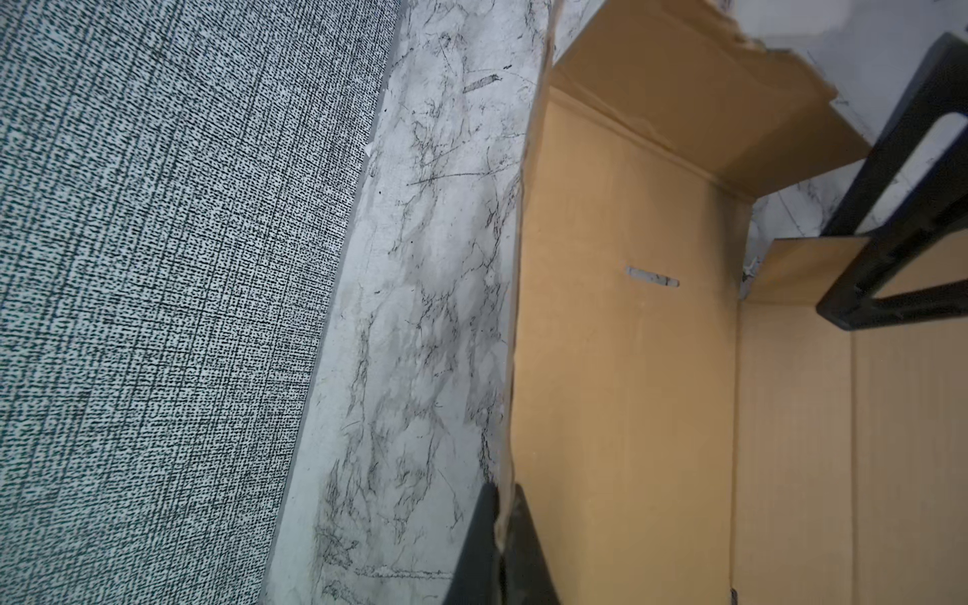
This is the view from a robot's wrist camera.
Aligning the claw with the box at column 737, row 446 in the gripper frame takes 14 cm right and 6 cm down.
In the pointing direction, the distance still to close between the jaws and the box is 7 cm.
